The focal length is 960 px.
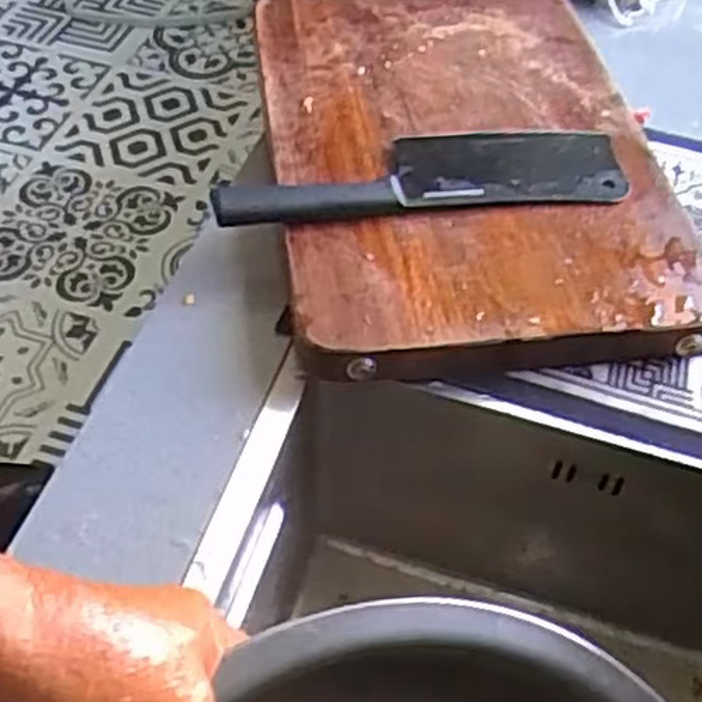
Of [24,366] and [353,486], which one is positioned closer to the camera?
[353,486]

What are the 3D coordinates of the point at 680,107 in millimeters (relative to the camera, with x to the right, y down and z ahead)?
(419, -310, 1192)

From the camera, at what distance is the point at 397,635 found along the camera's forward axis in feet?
1.27

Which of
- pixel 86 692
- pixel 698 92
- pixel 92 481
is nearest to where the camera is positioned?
pixel 86 692

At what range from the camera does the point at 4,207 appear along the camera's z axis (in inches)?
72.81

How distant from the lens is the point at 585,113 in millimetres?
708

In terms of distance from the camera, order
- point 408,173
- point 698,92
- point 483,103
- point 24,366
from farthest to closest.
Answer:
point 24,366
point 698,92
point 483,103
point 408,173

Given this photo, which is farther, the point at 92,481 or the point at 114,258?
the point at 114,258

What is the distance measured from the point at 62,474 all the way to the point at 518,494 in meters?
0.36

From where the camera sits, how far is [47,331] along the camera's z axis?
164.9cm

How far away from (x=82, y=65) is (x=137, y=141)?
1.001 feet

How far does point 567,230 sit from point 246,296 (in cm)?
22.6

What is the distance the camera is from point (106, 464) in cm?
54.0

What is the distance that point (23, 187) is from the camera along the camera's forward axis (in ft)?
6.19

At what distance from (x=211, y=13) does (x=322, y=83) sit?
66.78 inches

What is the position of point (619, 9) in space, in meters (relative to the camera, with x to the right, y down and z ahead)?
(0.248, -0.315, 0.858)

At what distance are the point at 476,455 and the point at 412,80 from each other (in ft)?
0.97

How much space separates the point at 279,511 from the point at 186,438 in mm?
76

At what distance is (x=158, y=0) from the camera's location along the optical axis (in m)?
2.32

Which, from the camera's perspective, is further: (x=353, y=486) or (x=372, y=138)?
(x=353, y=486)

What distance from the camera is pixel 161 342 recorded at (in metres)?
0.60

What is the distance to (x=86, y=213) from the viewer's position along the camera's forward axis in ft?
6.03

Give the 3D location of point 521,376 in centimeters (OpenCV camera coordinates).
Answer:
(10.5, 1.5, 59.0)
